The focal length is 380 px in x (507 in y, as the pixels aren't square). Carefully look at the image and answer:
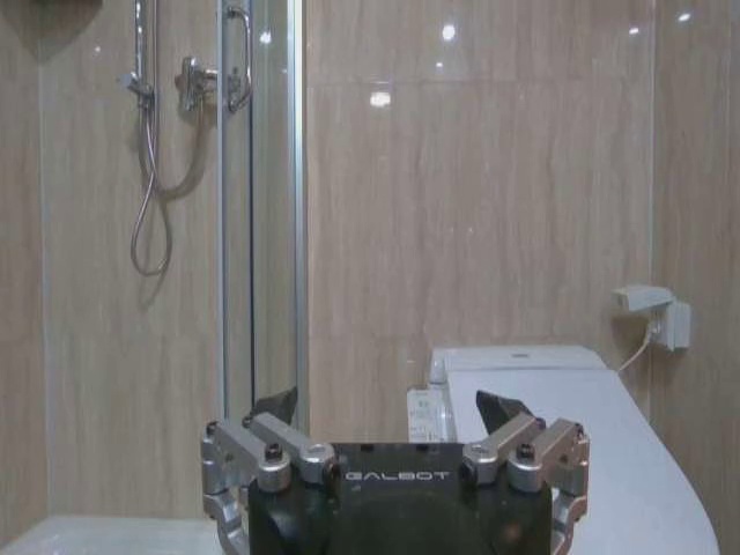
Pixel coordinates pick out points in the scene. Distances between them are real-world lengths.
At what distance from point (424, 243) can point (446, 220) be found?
0.250 feet

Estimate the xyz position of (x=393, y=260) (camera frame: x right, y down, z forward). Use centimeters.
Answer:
(5.8, -5.7, 102.7)

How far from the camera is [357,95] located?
3.365 ft

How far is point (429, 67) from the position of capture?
3.329ft

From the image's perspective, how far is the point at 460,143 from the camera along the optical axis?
3.325 ft

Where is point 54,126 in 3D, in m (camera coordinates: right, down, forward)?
(-0.883, -0.340, 1.030)

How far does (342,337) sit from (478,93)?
0.623 metres

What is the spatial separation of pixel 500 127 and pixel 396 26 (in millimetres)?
355

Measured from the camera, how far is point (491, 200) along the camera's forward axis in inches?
39.75

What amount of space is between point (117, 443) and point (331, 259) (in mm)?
717

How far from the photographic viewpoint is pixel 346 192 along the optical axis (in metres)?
1.030

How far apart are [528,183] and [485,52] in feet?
0.963

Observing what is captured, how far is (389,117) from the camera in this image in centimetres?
102.3

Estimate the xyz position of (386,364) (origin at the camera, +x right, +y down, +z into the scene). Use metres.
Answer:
(0.039, 0.158, 1.027)

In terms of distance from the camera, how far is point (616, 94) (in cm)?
98.0

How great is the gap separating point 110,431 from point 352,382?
691 mm

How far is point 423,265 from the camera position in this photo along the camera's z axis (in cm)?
102.2

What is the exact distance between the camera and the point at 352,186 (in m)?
1.030
